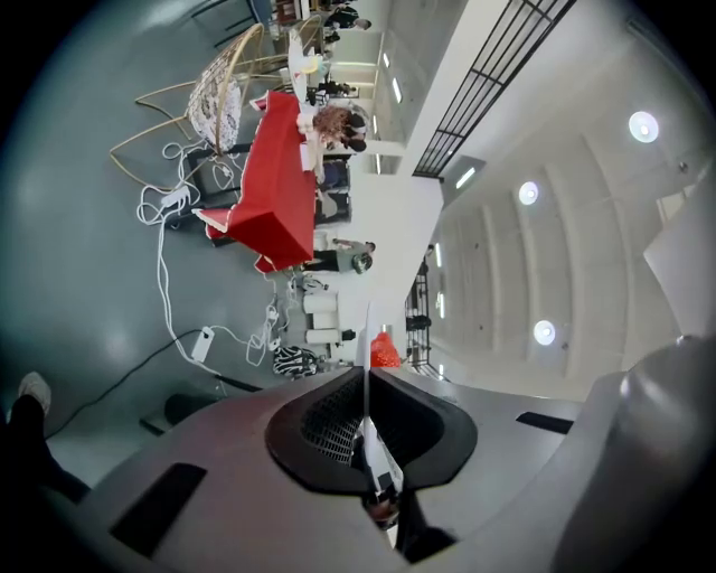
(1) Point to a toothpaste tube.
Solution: I'd need a view that shows the toothpaste tube, and this one doesn't.
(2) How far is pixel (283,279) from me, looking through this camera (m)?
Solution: about 2.33 meters
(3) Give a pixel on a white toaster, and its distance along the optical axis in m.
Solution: The camera can't see the white toaster from here.
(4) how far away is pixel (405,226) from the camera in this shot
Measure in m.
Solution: about 3.94 meters
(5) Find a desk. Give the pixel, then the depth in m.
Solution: (275,185), 0.49 meters
